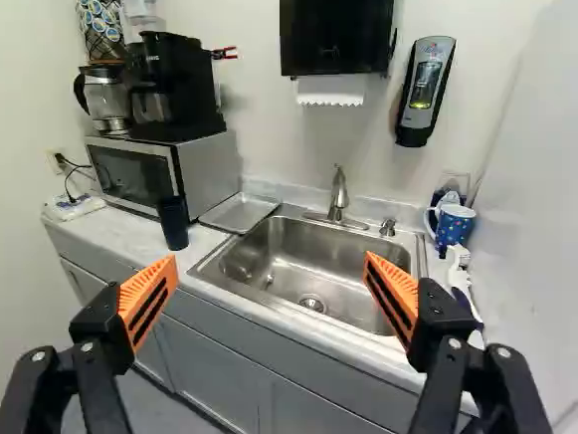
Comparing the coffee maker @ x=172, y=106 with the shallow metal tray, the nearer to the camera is the coffee maker.
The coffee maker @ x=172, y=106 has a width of 30 cm.
